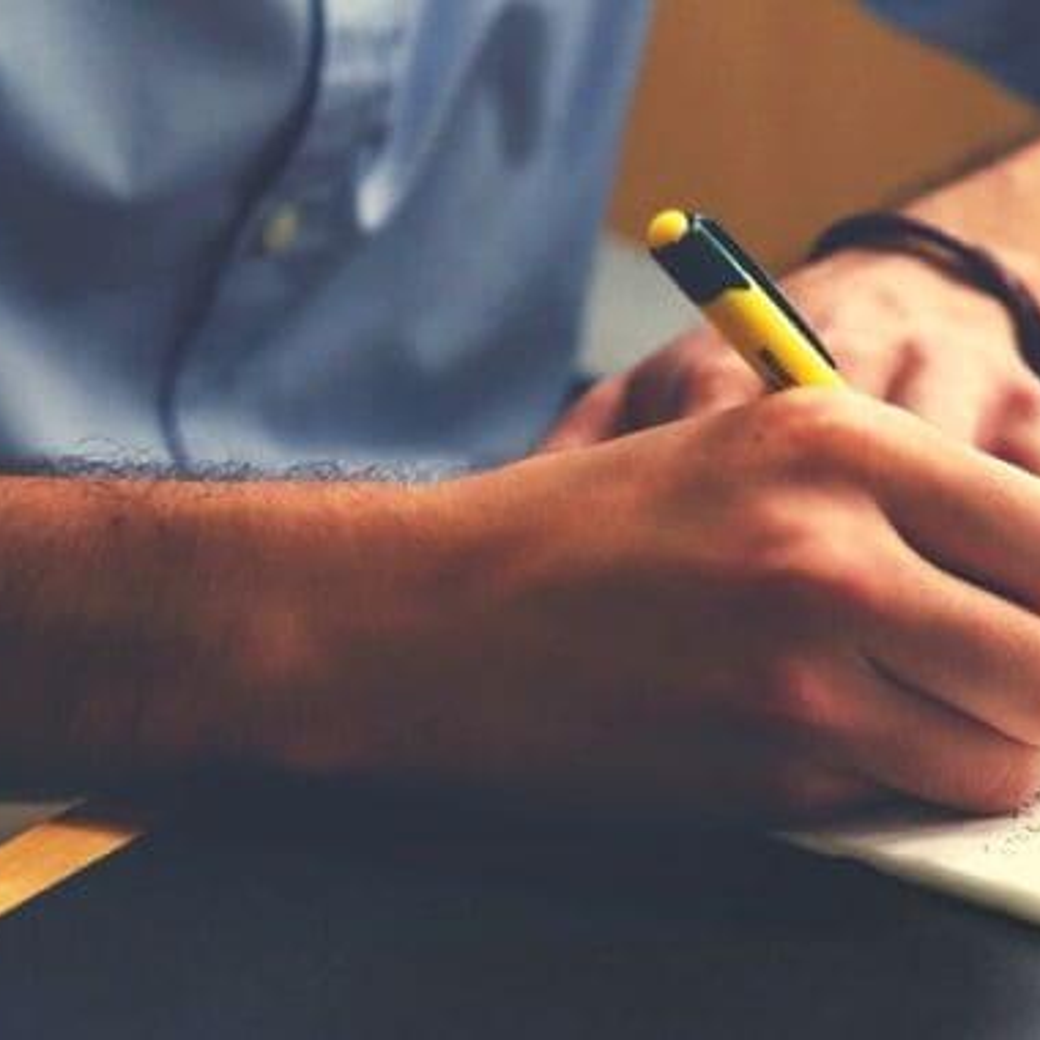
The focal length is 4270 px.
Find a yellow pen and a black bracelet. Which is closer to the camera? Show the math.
Yellow pen: pixel (740, 302), depth ≈ 81.6 cm
Black bracelet: pixel (964, 272), depth ≈ 104.2 cm
Depths: 81.6 < 104.2
Closer: yellow pen
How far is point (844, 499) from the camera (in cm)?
78.2
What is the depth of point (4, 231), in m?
1.08
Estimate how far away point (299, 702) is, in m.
0.80
